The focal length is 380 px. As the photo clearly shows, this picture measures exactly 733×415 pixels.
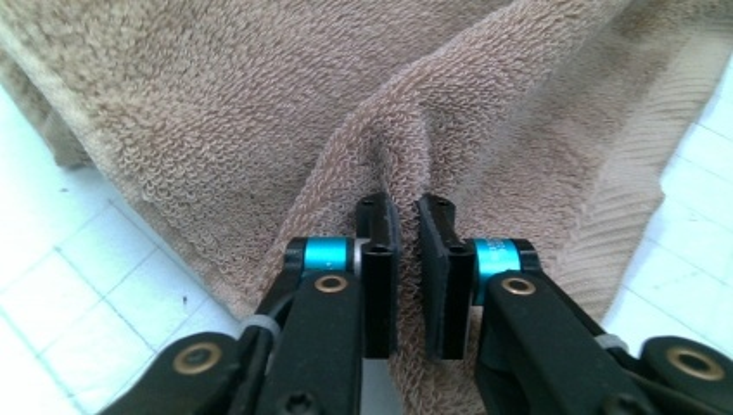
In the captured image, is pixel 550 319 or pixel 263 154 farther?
pixel 263 154

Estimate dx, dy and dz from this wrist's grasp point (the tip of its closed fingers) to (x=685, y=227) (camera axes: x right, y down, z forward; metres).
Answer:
(0.094, -0.001, 0.008)

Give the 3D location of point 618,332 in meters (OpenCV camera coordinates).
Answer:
(0.068, 0.034, 0.101)

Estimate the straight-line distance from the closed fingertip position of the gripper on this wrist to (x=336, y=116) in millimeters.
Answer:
41

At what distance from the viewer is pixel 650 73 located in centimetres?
14.6

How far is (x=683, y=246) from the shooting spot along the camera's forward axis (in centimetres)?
11.8

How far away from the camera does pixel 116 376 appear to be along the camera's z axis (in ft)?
0.321

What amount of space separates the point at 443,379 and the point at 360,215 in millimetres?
43

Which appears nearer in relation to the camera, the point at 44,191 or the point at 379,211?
the point at 379,211

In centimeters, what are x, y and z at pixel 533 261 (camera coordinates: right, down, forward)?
(3.5, 1.1, 7.8)

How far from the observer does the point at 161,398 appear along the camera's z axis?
50mm

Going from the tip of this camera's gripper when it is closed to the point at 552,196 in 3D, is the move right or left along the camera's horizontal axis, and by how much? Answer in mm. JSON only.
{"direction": "right", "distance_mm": 44}

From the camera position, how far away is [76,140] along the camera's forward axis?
11.2 centimetres

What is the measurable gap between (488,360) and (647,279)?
0.074m

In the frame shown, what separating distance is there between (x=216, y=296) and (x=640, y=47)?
18.3 cm

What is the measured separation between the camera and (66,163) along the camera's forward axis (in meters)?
0.125

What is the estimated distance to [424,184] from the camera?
0.100 m

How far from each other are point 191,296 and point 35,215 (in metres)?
0.062

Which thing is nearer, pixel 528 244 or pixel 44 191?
pixel 528 244

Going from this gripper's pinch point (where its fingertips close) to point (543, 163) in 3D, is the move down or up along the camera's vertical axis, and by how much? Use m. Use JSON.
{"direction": "up", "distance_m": 0.021}

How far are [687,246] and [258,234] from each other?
0.132 m

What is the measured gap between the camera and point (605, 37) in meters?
0.152

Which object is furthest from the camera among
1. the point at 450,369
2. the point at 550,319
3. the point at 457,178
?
the point at 457,178

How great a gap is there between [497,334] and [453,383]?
0.024m

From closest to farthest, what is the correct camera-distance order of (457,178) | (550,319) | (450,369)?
(550,319), (450,369), (457,178)

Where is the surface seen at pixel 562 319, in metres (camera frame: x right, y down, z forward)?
(0.032, 0.018, 0.062)

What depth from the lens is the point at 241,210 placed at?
0.099m
